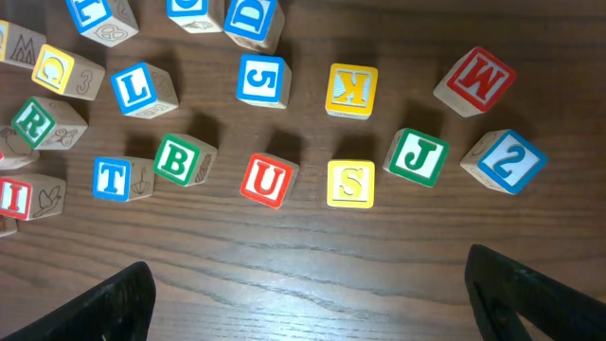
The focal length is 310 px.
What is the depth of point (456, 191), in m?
0.22
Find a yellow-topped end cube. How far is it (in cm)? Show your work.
Location: (350, 189)
Edges: (350, 160), (350, 207)
Apparent size = 207 − 160 = 47 px
True size ≈ 3.1 cm
Distance from the camera = focal length × true size / apparent size = 310 × 3.1 / 47 = 20.4 cm
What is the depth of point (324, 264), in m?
0.23
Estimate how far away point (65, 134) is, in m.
0.24
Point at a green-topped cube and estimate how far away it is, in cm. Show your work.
Location: (415, 159)
Edges: (391, 147), (442, 166)
Apparent size = √((442 − 391)² + (166 − 147)²) = 54 px
True size ≈ 3.3 cm
Distance from the camera = focal length × true size / apparent size = 310 × 3.3 / 54 = 18.9 cm
